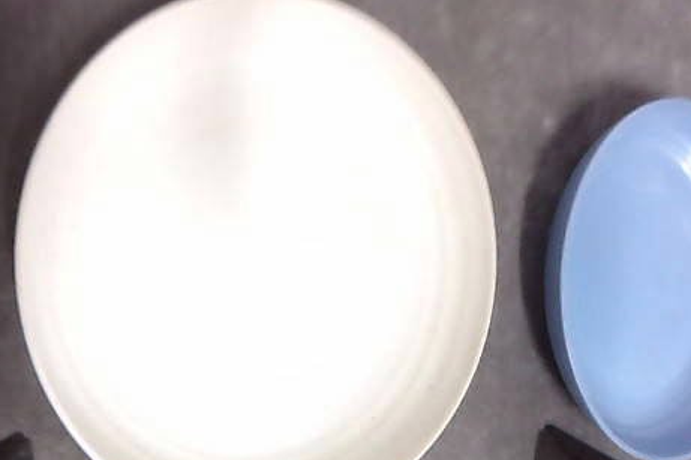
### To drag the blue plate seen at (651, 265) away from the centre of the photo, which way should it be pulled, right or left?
right

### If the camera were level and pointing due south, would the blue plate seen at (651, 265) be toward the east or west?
west

